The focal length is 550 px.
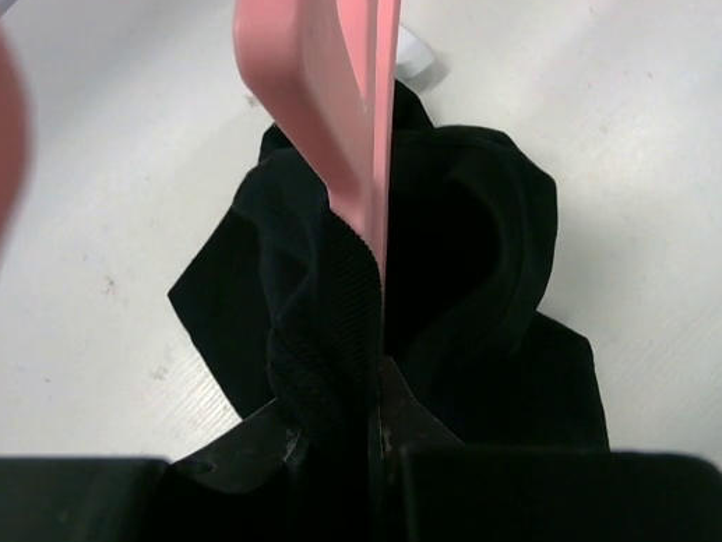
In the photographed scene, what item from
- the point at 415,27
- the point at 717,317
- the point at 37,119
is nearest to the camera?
the point at 717,317

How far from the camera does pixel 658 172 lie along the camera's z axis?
389 mm

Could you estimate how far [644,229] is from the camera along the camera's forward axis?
382mm

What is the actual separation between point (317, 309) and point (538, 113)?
364 mm

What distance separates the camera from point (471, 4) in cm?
44.3

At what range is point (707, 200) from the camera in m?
0.378

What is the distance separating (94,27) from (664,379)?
21.89 inches

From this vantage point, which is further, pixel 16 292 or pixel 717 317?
pixel 16 292

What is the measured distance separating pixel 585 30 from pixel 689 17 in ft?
0.241

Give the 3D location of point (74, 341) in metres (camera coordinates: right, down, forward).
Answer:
(-0.236, 0.058, 0.448)

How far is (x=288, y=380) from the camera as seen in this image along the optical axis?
9.7 cm

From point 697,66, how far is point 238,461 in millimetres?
452

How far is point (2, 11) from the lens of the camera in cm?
53.6

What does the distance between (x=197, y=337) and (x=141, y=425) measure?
0.083 metres

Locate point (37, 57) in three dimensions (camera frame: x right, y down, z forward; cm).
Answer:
(-29.8, -19.6, 51.5)

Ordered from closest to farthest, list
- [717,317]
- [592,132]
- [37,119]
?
[717,317], [592,132], [37,119]

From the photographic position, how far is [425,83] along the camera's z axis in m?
0.436

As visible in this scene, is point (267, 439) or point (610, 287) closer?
point (267, 439)

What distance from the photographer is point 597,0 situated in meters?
0.424

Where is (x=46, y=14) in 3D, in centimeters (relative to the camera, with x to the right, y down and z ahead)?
(-29.3, -23.8, 52.3)

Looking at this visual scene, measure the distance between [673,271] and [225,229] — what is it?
0.331 meters

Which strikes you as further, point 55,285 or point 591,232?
point 55,285

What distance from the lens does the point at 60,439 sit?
43.2 cm
